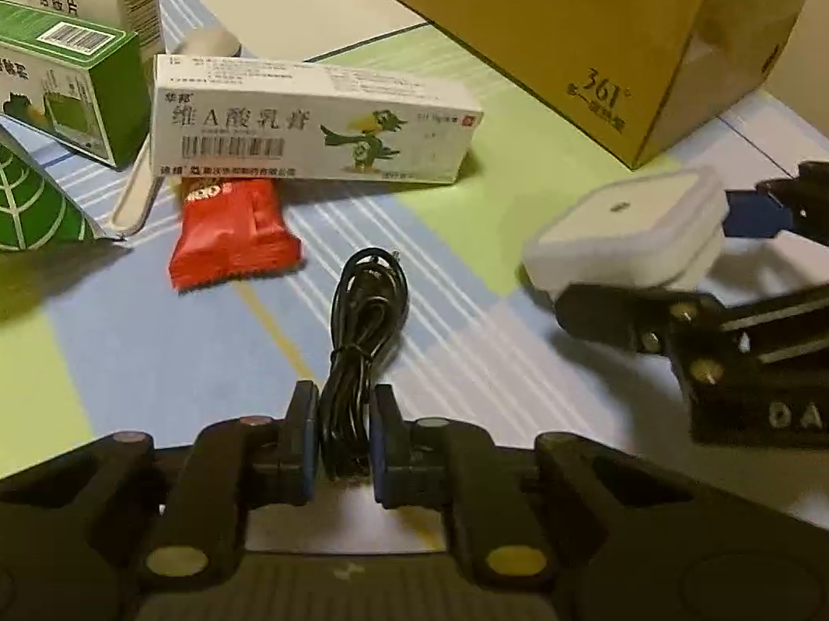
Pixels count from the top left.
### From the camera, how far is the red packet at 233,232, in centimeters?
20.1

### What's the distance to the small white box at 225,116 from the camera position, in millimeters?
189

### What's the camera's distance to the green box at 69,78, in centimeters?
21.1

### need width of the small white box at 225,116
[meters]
0.043

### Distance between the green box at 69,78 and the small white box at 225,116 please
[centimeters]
8.0

